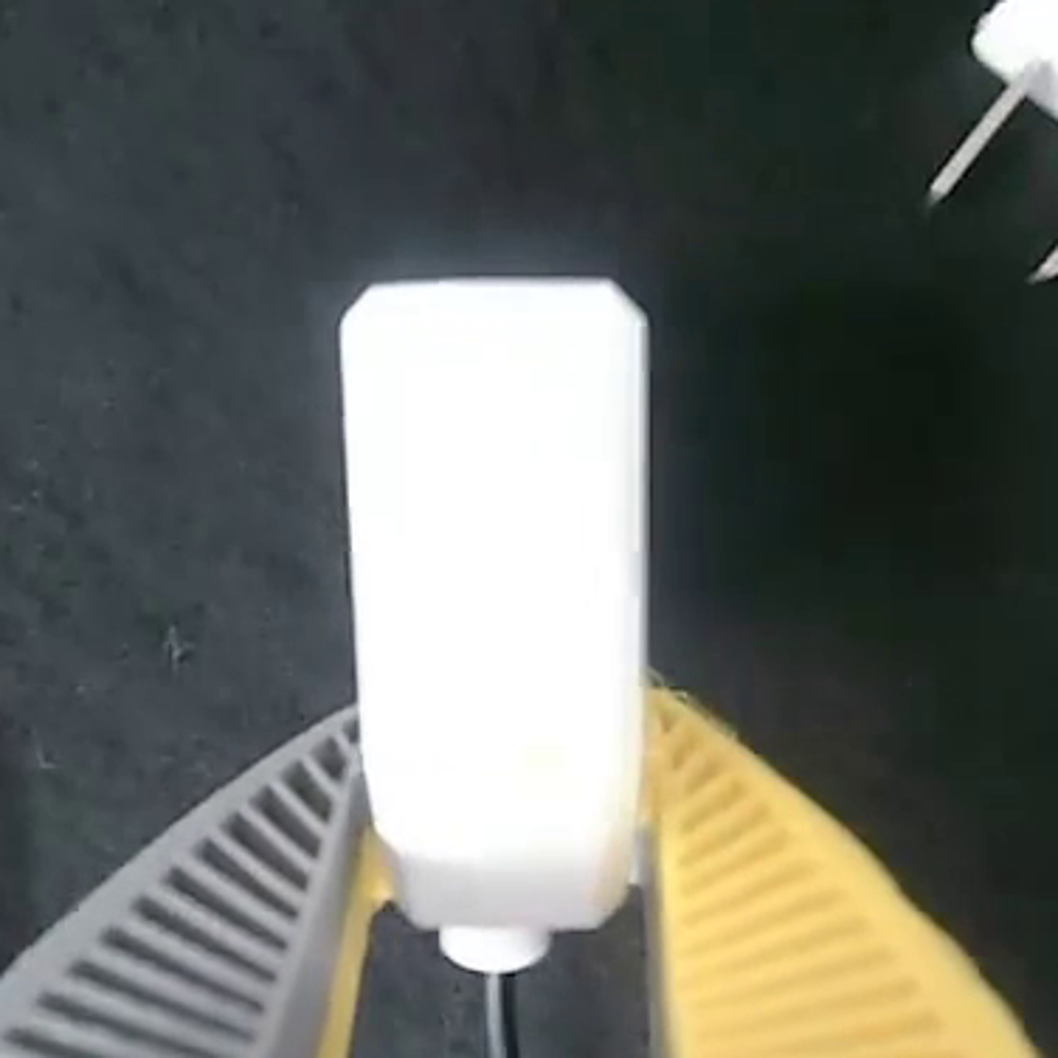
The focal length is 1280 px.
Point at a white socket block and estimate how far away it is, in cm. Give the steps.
Location: (493, 395)
Opposite edges: (493, 282), (493, 927)
Apparent span = 927 - 282 = 645 px
Real span ≈ 5.6 cm
Distance = focal length * real span / apparent span = 1280 * 5.6 / 645 = 11.1 cm
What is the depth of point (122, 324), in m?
0.15
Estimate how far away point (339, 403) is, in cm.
14.6
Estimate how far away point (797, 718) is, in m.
0.14
